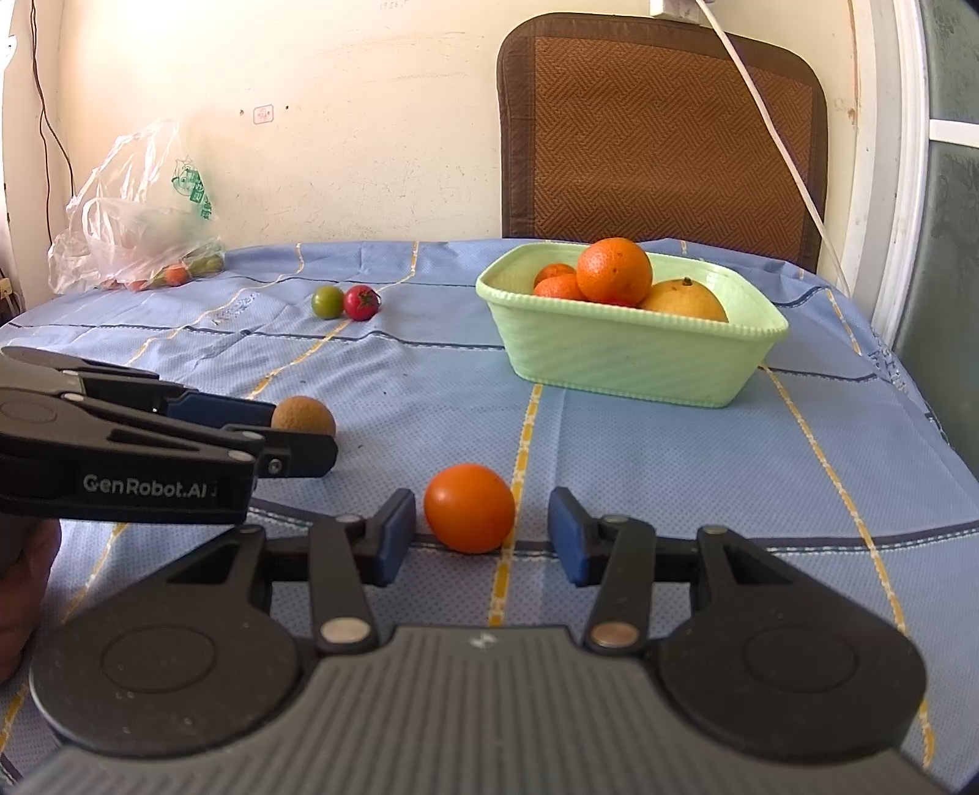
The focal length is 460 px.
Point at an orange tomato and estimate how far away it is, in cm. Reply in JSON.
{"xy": [470, 507], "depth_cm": 12.9}
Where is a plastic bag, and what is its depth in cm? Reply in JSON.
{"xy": [141, 213], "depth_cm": 45.0}
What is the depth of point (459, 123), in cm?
44.8
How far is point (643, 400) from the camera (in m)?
0.23
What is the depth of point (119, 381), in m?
0.14
